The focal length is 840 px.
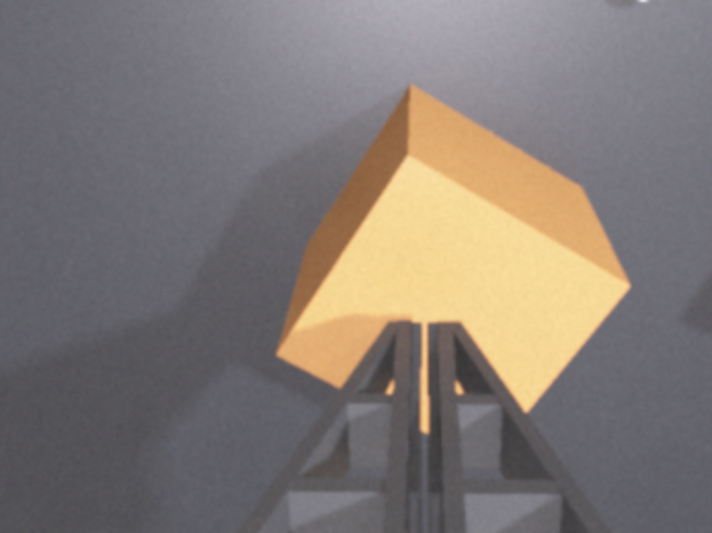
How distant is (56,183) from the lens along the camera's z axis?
179 mm

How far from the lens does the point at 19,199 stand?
18.1cm

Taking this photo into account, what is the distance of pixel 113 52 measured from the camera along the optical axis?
0.165 m

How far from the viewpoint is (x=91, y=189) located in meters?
0.179

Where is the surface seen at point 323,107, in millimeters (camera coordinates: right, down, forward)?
(-7, -32, 167)

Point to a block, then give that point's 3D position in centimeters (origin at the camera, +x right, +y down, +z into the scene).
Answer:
(452, 255), at (1.5, -0.2, 13.4)

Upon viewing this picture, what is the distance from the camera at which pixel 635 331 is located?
7.33 inches

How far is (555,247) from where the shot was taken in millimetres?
132

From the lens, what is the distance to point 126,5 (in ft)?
0.526

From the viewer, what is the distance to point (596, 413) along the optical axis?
0.646 ft
